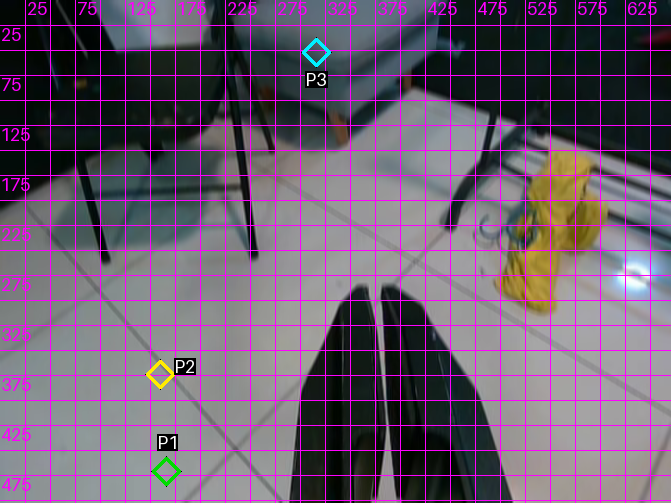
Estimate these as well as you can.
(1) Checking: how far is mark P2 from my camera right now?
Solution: 34.7 in
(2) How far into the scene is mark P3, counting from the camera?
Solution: 40.2 in
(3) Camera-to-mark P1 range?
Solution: 30.2 in
